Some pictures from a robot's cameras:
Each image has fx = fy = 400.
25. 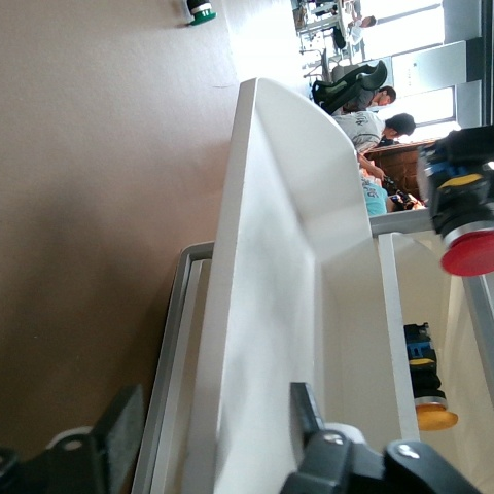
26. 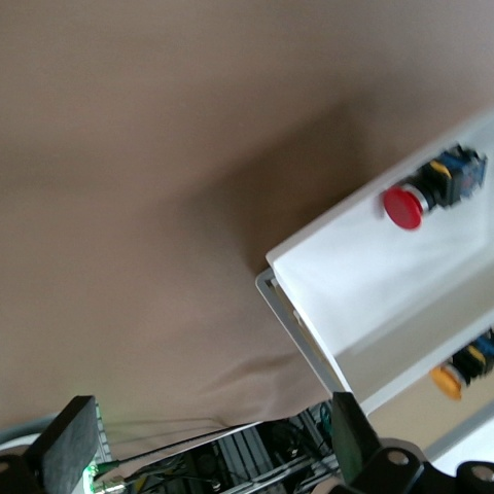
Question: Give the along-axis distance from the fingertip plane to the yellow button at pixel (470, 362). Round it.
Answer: 9 in.

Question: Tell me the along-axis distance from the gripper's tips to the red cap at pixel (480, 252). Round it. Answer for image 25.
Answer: 4 in.

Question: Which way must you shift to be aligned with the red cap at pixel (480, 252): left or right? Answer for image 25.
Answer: Right.

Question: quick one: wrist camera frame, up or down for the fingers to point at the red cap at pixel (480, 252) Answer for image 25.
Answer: Up.

